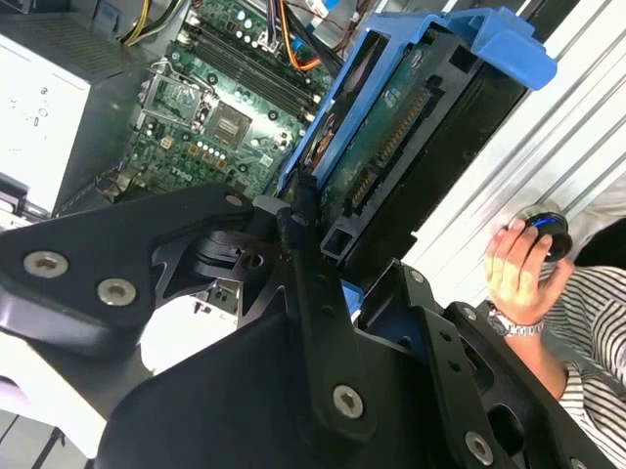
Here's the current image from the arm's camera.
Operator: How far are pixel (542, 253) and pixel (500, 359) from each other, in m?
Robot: 0.432
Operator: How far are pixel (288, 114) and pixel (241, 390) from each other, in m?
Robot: 0.403
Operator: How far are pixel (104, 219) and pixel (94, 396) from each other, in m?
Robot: 0.037
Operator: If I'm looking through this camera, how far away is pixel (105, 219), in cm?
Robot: 8.3
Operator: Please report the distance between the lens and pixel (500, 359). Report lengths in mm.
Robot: 105
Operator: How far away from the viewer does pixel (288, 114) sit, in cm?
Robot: 43.7
